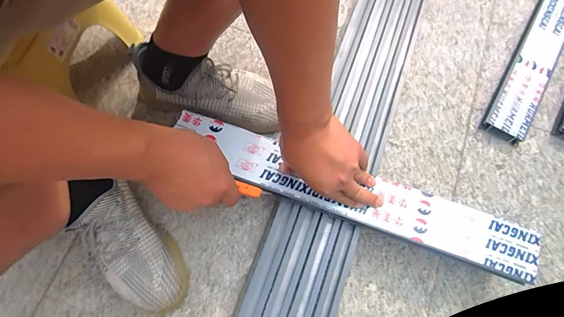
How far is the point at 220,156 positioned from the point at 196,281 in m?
0.25

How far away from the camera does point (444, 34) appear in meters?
0.77

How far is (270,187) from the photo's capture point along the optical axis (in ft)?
1.78

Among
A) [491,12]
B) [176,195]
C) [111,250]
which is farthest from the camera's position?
[491,12]

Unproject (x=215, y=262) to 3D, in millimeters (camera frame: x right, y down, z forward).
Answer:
(-113, 177, 591)

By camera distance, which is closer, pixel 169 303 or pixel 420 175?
pixel 169 303

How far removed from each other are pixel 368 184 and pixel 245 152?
0.20 m

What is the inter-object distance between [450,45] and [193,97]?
56.2 centimetres

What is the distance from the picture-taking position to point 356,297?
1.916 ft

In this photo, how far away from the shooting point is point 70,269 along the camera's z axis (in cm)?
58.4

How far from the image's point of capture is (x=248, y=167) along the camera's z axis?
55.3cm

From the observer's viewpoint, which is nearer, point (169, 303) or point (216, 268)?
point (169, 303)

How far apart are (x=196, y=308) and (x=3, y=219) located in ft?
1.02

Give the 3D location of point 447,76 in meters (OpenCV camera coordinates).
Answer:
(0.348, -0.173, 0.731)

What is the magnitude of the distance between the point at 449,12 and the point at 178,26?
0.62 m

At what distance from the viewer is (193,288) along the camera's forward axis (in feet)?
1.89

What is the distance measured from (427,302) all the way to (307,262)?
0.22 meters

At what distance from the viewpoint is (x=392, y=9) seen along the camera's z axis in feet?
2.38

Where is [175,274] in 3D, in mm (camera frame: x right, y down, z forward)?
(-167, 182, 545)

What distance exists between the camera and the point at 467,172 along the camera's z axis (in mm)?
663

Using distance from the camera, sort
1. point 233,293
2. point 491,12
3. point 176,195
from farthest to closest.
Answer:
1. point 491,12
2. point 233,293
3. point 176,195

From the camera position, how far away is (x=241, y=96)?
2.022 feet
